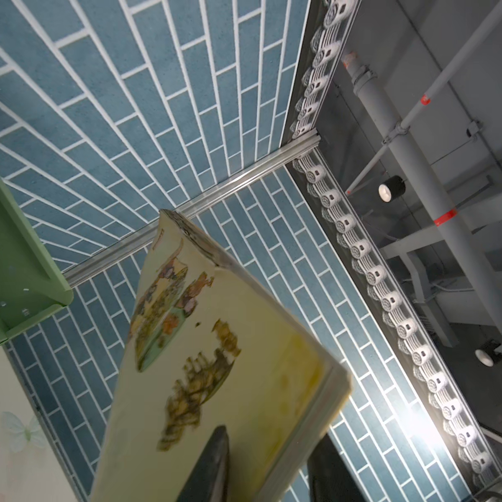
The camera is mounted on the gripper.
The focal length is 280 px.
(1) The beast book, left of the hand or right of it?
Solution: left
